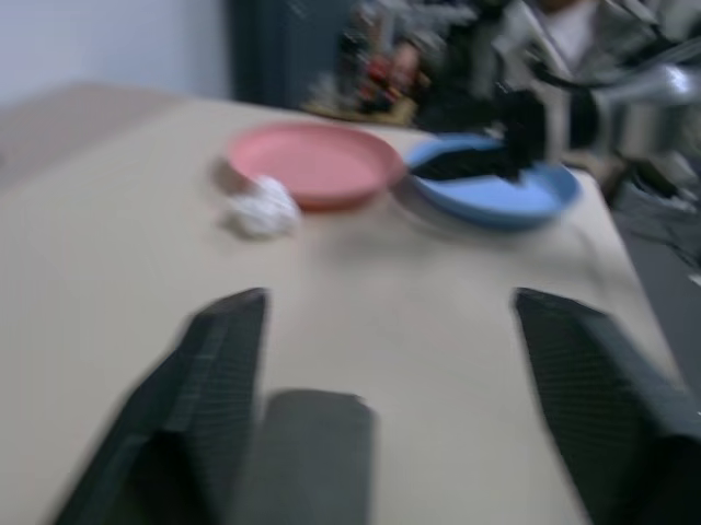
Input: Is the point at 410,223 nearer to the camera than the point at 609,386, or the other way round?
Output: The point at 609,386
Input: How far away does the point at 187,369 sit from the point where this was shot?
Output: 6.6cm
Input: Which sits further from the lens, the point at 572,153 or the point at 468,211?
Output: The point at 468,211
